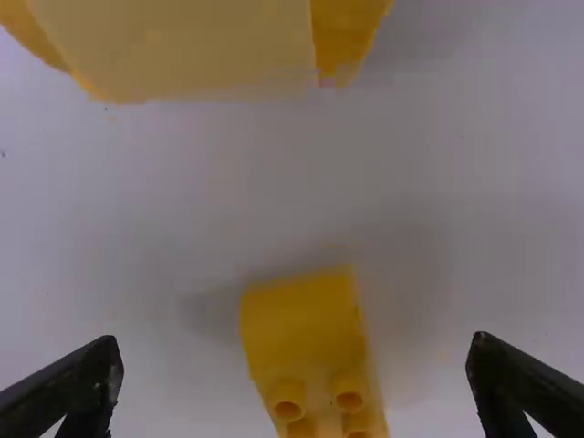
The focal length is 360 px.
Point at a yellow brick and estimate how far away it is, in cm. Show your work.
Pixel: (306, 333)
Edge pixels: (249, 376), (369, 350)
Span in the image = √((369 - 249)² + (376 - 350)²) = 123 px
Real span ≈ 3.1 cm
Depth = focal length × real span / span in the image = 360 × 3.1 / 123 = 9.1 cm
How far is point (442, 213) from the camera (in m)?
0.091
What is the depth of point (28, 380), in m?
0.069
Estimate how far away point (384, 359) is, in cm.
11.5
